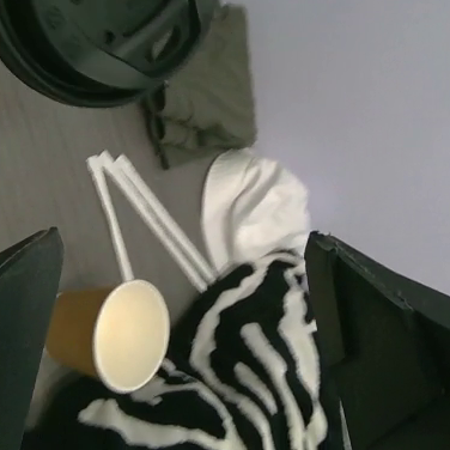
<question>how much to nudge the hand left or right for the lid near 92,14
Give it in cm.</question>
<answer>left by 3.0</answer>
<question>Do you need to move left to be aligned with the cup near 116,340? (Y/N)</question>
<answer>Y</answer>
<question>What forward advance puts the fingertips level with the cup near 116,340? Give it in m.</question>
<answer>0.085</answer>
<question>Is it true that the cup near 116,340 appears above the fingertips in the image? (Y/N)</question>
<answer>N</answer>
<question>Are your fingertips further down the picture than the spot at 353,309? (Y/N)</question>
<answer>N</answer>
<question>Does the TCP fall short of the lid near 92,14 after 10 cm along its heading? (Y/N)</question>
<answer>N</answer>
